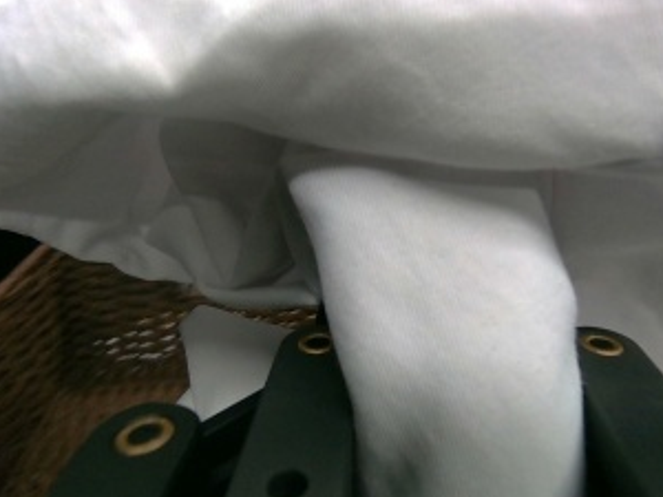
depth reading for pixel (403, 436)	6.2 centimeters
straight-line distance pixel (498, 206) to pixel (365, 308)	2.4 centimeters
sensor-to-pixel (584, 80) distance	5.9 centimeters
distance camera to pixel (580, 102)	5.9 centimeters
